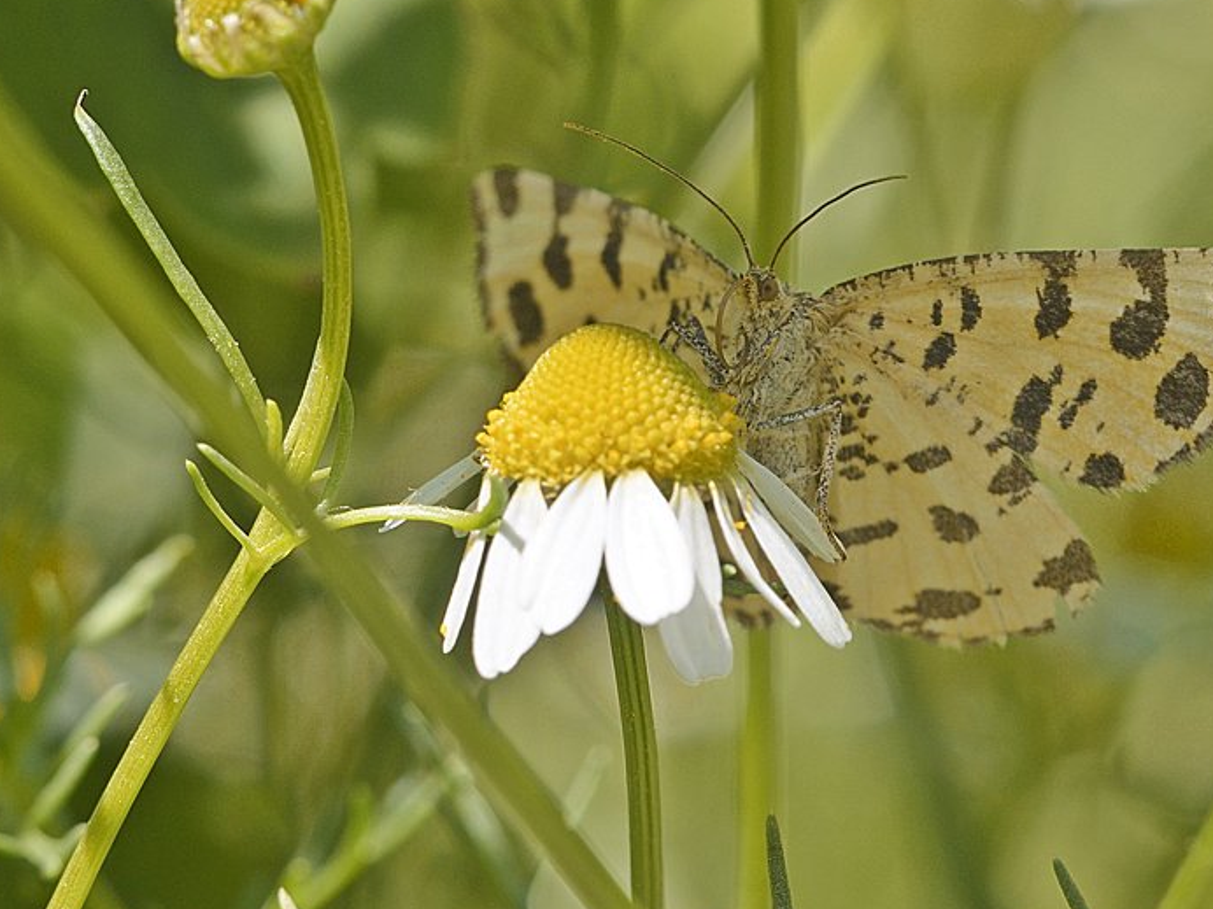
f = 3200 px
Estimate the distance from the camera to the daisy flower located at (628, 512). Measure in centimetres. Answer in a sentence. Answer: It's about 8.6 cm away.
